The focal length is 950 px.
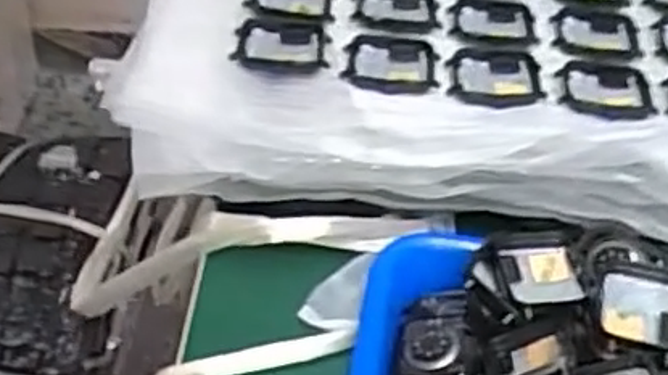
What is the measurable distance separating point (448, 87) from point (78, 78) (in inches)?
53.38

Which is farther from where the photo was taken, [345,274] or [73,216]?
[73,216]

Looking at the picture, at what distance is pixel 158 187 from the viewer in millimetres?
468

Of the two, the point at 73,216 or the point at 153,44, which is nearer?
the point at 153,44

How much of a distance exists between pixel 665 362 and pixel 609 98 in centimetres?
15.3

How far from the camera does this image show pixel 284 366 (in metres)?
0.425

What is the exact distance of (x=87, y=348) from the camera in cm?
107.4

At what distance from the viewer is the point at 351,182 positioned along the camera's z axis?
46.3 cm

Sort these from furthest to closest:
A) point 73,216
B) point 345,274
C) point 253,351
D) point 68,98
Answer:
point 68,98
point 73,216
point 345,274
point 253,351

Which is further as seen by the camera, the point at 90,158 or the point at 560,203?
the point at 90,158

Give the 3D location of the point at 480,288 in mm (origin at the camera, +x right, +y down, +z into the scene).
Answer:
(64, 44, 411)

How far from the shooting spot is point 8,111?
1.688 meters

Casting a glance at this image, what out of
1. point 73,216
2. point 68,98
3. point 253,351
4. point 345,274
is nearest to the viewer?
point 253,351

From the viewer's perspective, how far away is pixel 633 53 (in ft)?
1.647

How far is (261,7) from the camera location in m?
0.510

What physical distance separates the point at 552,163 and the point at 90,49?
1.393 meters

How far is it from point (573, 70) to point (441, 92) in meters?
0.077

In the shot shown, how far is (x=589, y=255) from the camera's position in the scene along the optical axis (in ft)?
1.394

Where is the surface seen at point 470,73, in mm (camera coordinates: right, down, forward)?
(71, -59, 486)

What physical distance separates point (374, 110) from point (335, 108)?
0.019 metres

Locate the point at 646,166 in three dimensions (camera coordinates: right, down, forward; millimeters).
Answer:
(145, -10, 438)

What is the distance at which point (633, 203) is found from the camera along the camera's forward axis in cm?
45.9

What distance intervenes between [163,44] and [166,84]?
0.093 ft
